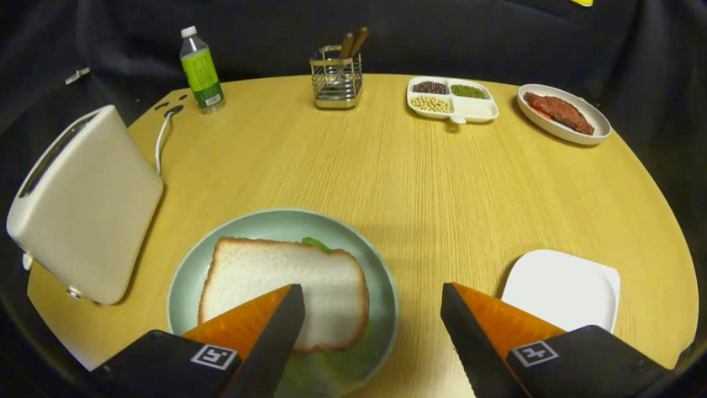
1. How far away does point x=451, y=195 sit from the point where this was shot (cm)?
I'd estimate 30 centimeters.
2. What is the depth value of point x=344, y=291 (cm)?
Around 20 centimeters.
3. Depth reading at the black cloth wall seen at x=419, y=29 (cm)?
48 centimeters, roughly.
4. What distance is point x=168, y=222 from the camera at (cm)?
About 29 centimeters.
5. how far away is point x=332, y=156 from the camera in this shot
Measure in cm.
Somewhere near 36 centimeters.
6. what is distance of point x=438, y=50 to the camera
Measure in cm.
The camera is 52 centimeters from point x=438, y=50.
